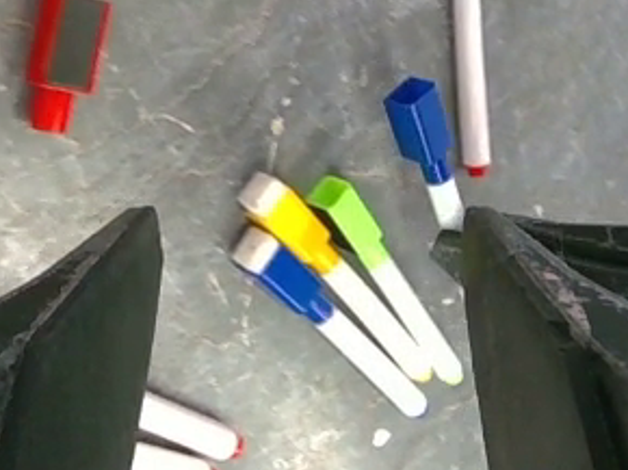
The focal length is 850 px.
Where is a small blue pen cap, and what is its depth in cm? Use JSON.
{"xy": [416, 102], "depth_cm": 24.6}
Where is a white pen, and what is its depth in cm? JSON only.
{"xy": [468, 37], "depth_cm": 29.3}
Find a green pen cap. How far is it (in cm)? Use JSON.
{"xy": [334, 193], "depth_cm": 25.9}
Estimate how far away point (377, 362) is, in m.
0.289
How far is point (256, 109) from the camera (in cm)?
24.7
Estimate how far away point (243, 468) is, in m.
0.266
